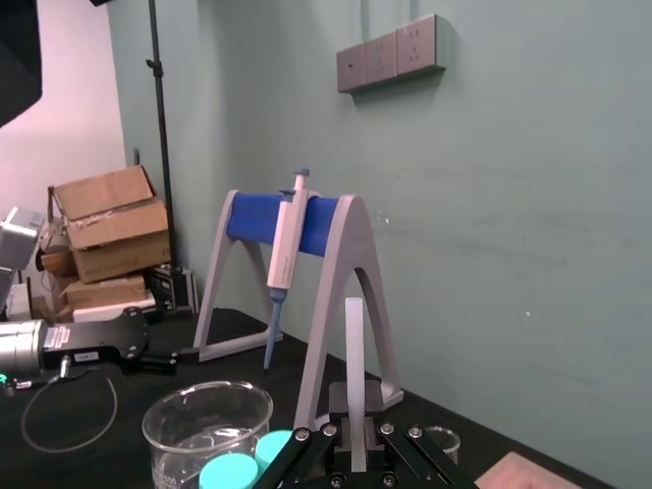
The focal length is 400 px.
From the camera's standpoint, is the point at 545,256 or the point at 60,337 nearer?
the point at 60,337

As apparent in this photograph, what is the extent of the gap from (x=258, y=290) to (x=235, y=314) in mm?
527

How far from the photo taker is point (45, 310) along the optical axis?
2.201 m

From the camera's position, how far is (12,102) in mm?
1053

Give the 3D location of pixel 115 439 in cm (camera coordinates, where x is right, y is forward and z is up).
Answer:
(-24.5, 45.4, -21.6)

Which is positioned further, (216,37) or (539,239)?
(216,37)

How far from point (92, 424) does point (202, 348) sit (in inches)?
7.49

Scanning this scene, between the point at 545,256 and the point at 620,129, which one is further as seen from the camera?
the point at 545,256

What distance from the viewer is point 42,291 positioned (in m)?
2.220

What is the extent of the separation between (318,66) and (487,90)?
1.525ft

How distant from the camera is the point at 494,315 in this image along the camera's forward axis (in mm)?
718

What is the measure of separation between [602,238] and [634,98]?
19.2 centimetres

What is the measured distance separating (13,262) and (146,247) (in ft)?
5.037

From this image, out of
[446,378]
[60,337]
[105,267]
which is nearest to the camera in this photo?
[60,337]

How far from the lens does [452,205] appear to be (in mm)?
754

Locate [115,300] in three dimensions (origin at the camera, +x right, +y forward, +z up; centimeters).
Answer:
(-89.4, 166.3, -20.5)

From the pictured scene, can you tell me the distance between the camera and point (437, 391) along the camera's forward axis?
2.749ft

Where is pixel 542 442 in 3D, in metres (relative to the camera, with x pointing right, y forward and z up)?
(0.364, 0.681, -0.329)

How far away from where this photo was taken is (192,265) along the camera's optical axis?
177.8 cm

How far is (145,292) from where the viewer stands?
67.89 inches

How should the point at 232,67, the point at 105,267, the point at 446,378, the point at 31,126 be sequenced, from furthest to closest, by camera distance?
the point at 31,126
the point at 105,267
the point at 232,67
the point at 446,378

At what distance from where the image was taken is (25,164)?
6.790 ft

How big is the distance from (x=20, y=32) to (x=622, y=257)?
146.2 centimetres
